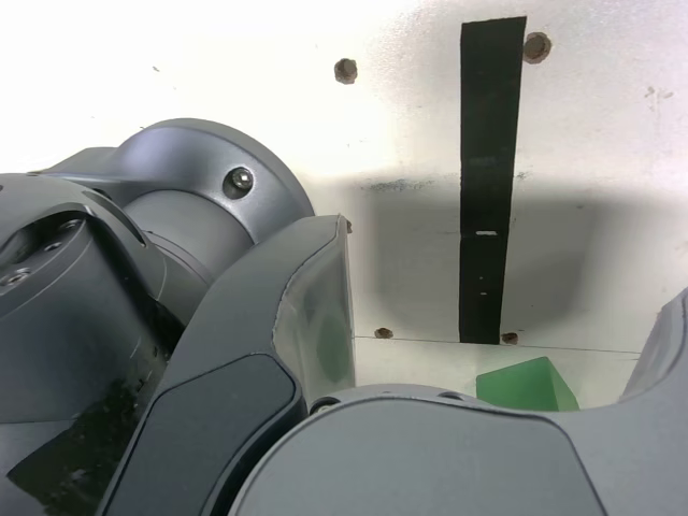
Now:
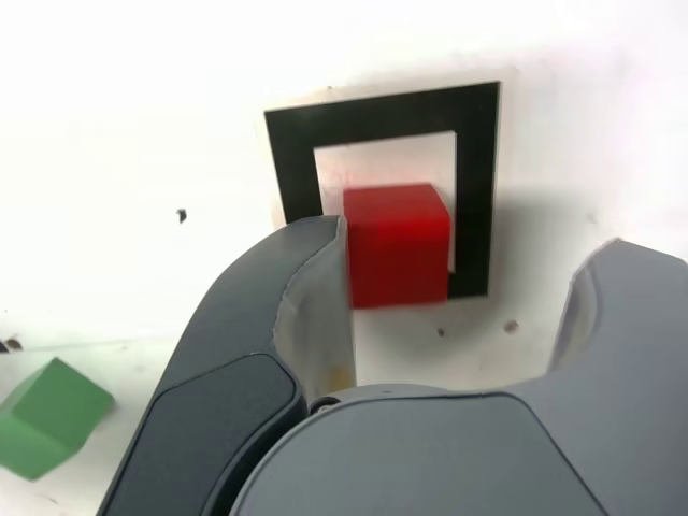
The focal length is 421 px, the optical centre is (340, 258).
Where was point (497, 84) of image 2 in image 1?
out of view
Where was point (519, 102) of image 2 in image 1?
out of view
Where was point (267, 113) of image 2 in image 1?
out of view
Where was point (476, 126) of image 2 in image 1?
out of view
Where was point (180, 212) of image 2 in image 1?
out of view
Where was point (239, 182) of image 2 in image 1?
out of view
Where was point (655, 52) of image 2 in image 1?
out of view
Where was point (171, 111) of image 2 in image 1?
out of view
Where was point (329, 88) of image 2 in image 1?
out of view
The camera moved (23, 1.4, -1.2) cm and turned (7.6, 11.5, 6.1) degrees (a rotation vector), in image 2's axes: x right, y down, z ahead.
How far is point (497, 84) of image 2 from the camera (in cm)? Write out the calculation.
Same point in image 1: out of view, so can't triangulate
Estimated depth ≈ 17.0 cm
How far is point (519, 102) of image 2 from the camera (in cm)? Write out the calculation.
Same point in image 1: out of view, so can't triangulate
Estimated depth ≈ 17.4 cm
